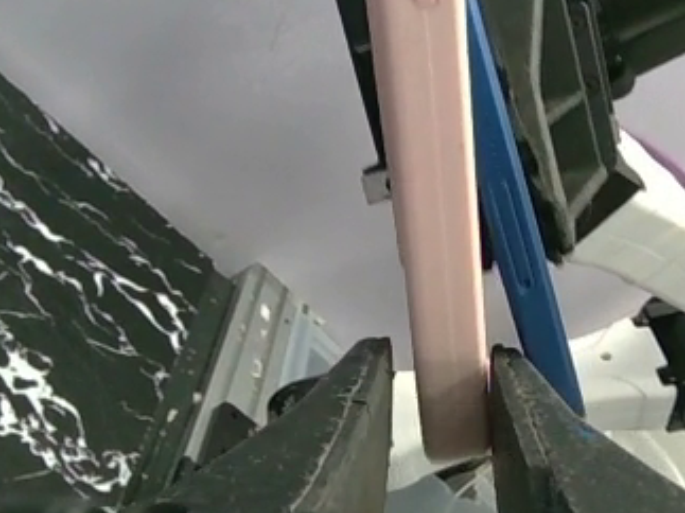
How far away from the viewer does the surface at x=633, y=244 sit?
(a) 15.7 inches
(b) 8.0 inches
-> a
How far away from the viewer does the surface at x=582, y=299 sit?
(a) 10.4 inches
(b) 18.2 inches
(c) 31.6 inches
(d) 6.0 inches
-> c
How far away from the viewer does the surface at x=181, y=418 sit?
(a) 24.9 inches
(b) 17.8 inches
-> a
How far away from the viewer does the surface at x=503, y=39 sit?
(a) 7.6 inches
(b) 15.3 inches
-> a
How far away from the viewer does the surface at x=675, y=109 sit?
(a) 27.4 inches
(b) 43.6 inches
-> a
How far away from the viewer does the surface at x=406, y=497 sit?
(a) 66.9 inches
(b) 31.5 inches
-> b
